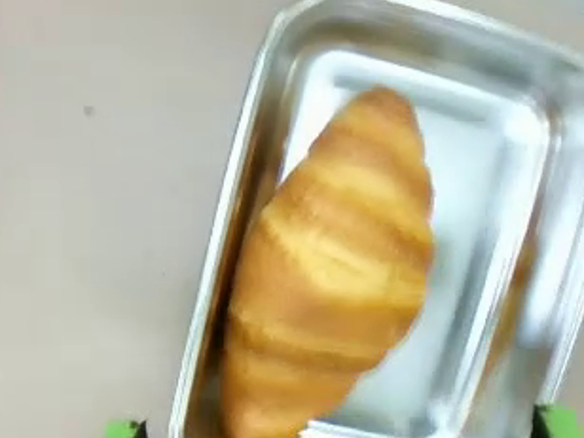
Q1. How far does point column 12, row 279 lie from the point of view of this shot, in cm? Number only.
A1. 27.2

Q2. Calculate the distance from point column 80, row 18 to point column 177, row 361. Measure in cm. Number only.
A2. 14.5

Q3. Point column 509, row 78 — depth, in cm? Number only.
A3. 24.9

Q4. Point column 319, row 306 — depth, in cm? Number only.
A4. 22.5

